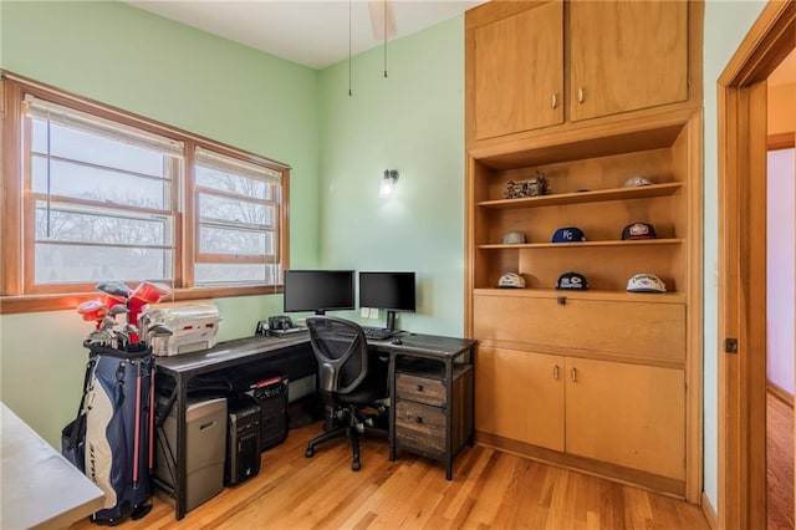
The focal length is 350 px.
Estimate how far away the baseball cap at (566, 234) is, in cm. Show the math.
Endpoints: (551, 236), (585, 235)
Physical size ≈ 23.4 cm
Size in pixels = √((585 - 551)² + (236 - 235)²) = 34 px
Distance = focal length · physical size / size in pixels = 350 · 23.4 / 34 = 240.9 cm
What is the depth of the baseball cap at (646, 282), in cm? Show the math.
Endpoints: (626, 285), (666, 286)
Physical size ≈ 24.6 cm
Size in pixels = √((666 - 626)² + (286 - 285)²) = 40 px
Distance = focal length · physical size / size in pixels = 350 · 24.6 / 40 = 215.2 cm
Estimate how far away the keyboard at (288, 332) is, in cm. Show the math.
Endpoints: (268, 334), (307, 329)
Physical size ≈ 31.5 cm
Size in pixels = √((307 - 268)² + (334 - 329)²) = 39 px
Distance = focal length · physical size / size in pixels = 350 · 31.5 / 39 = 282.7 cm
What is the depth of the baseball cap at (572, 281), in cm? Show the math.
Endpoints: (556, 282), (588, 282)
Physical size ≈ 22.0 cm
Size in pixels = 588 - 556 = 32 px
Distance = focal length · physical size / size in pixels = 350 · 22.0 / 32 = 240.6 cm
